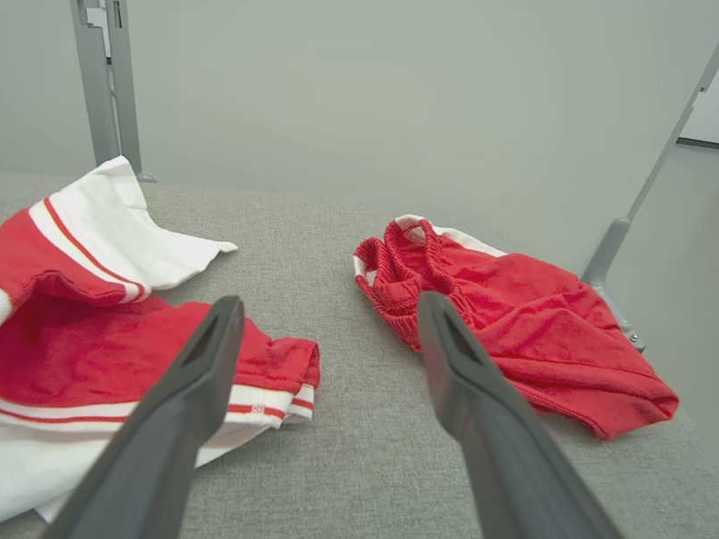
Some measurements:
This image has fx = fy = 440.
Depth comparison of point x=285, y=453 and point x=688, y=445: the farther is point x=688, y=445.
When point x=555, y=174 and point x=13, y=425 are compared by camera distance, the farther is point x=555, y=174.
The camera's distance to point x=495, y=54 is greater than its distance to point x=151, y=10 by 0.122 m.
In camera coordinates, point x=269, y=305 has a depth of 0.287 m.
